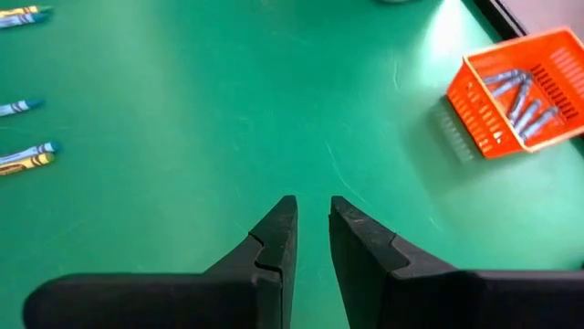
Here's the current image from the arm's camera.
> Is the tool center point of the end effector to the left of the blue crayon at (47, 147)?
No.
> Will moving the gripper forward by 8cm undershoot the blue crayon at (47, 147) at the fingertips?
Yes.
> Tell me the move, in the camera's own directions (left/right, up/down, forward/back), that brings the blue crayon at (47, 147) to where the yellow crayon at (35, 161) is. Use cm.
Left: 0.8cm, down: 1.2cm, back: 0.4cm.
